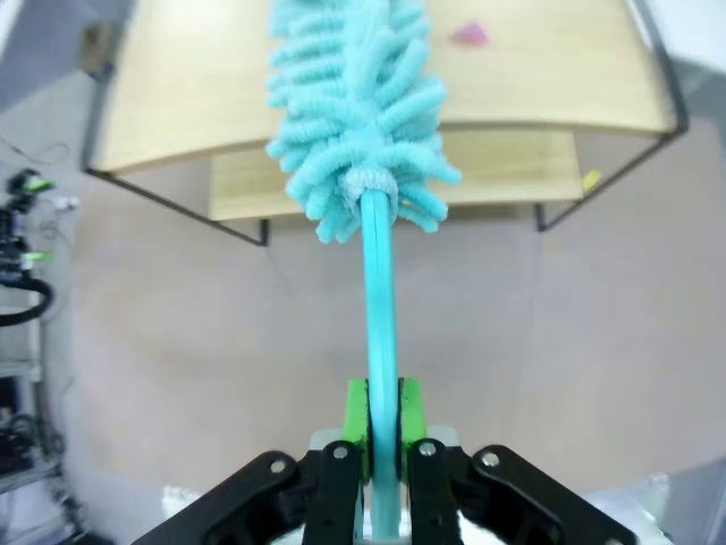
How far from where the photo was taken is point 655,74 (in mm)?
200

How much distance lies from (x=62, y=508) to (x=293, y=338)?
6.819 feet

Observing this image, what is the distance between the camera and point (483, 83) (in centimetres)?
21.5

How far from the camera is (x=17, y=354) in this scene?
5.258 feet

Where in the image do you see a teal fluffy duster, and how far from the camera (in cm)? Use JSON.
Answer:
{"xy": [356, 102], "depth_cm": 14.2}

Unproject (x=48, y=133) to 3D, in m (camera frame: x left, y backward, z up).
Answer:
(1.790, -1.744, 0.853)

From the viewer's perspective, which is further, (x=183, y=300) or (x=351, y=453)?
(x=183, y=300)

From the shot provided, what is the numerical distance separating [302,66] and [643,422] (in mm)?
645

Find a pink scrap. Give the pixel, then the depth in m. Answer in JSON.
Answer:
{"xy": [470, 34], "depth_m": 0.218}

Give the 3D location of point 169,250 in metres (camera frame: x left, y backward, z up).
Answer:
(0.306, -0.607, 0.051)

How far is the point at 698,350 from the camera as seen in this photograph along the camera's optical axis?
48.5 cm

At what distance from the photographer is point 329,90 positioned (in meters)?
0.145

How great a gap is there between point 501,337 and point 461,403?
106mm

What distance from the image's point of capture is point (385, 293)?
0.134 metres

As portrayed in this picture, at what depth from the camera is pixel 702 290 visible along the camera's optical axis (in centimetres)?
49.0

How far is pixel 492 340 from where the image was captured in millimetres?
535

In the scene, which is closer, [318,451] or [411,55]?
[318,451]

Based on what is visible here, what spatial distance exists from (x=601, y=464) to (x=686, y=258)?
346 mm

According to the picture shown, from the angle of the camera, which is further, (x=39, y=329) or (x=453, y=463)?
(x=39, y=329)
